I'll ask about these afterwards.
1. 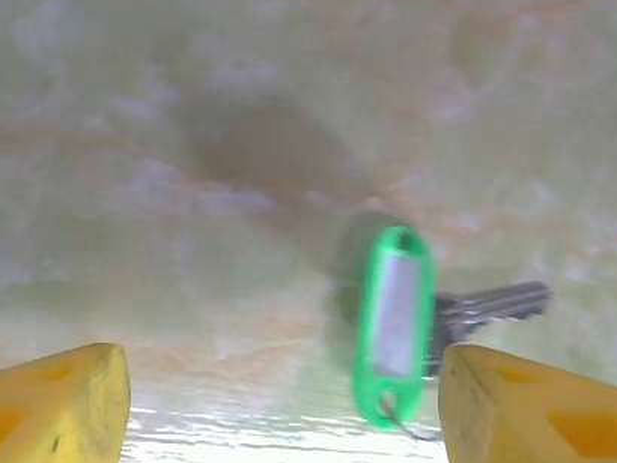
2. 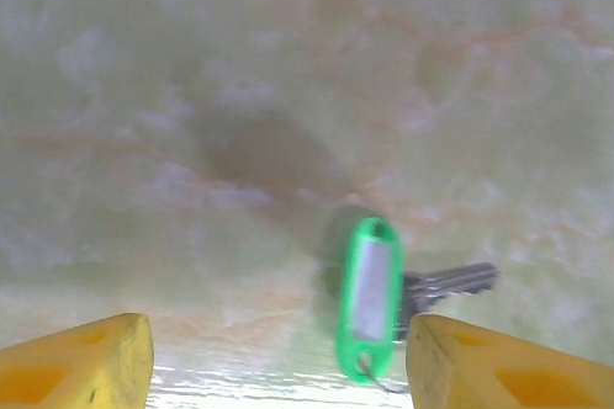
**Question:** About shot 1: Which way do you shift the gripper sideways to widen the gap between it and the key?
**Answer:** Left.

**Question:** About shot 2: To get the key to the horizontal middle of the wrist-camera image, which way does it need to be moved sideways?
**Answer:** Left.

